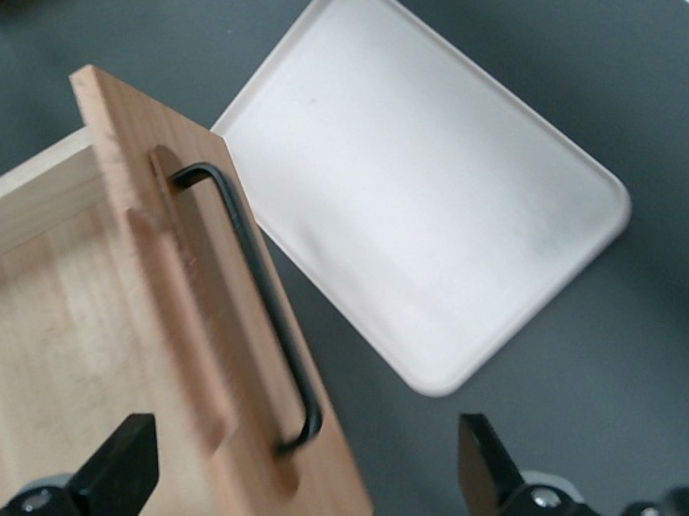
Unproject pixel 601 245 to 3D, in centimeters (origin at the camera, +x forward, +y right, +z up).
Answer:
(46.5, 23.2, 1.2)

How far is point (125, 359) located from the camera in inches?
13.73

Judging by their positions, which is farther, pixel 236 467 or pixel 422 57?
pixel 422 57

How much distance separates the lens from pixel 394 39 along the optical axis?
1.718ft

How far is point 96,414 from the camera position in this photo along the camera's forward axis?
1.155ft

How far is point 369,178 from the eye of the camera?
528 mm

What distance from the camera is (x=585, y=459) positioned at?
467mm

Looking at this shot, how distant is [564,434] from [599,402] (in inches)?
1.68

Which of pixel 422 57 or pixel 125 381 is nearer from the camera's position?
pixel 125 381

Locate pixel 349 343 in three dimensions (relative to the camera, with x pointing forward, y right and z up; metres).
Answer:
(0.534, 0.005, -0.089)

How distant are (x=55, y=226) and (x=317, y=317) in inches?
10.57

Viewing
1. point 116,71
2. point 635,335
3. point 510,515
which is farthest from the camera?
point 116,71

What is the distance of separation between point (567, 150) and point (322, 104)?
24.9cm

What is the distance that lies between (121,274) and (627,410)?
1.431 feet

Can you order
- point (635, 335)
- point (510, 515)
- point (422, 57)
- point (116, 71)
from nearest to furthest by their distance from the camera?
1. point (510, 515)
2. point (635, 335)
3. point (422, 57)
4. point (116, 71)

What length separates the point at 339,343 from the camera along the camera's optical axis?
1.763 ft

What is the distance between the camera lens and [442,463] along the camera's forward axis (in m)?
0.505

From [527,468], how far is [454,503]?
0.079 metres

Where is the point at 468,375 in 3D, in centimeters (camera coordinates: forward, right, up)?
(49.8, 12.0, -11.3)

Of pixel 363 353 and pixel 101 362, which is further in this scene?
pixel 363 353

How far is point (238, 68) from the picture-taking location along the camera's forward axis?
1.888ft

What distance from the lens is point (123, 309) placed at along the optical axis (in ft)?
1.154

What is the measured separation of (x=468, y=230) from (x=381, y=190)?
9.7cm
